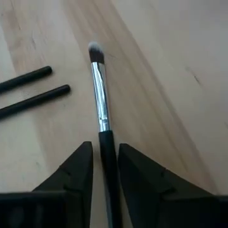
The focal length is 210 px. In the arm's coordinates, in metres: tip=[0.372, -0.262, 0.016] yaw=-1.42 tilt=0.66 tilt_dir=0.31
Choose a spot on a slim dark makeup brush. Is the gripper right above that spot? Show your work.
Slim dark makeup brush: pixel (99, 88)
Spot straight below the gripper: (108, 151)
Offset right in the picture ~ -0.004 m
Offset up in the picture ~ 0.035 m
Picture right, in the arm's axes = (cos(yaw), sin(yaw)) = (cos(-1.42), sin(-1.42)) = (0.150, -0.989)
Picture up, in the arm's axes = (-sin(yaw), cos(yaw)) = (0.989, 0.150)
Move = offset right * picture right + offset up * picture up = -0.004 * (0.150, -0.989) + 0.035 * (0.989, 0.150) = (0.034, 0.009) m
Target = tip + move = (0.372, -0.262) + (0.034, 0.009) = (0.406, -0.253) m
Length of the move = sqrt(0.034**2 + 0.009**2) = 0.035 m
Lined up (within 0.02 m)? 0.035 >= 0.02, so no
